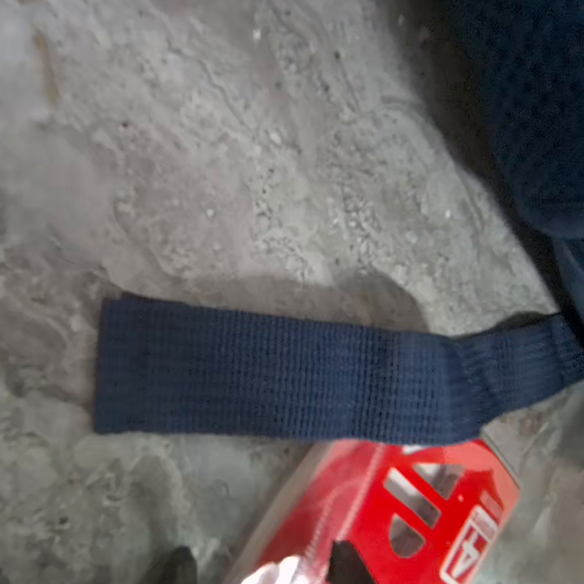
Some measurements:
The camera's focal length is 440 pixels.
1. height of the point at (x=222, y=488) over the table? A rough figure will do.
0 millimetres
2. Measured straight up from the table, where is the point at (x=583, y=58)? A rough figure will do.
38 millimetres
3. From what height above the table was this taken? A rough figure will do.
86 millimetres
